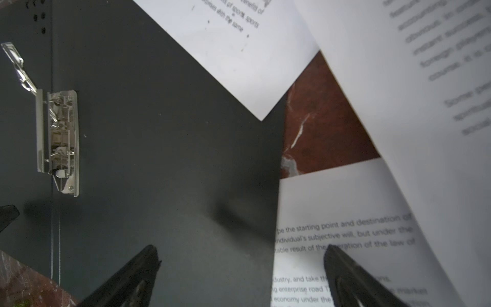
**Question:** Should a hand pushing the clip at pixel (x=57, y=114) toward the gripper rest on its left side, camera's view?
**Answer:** yes

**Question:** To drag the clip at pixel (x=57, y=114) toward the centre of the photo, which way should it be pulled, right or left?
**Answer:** right

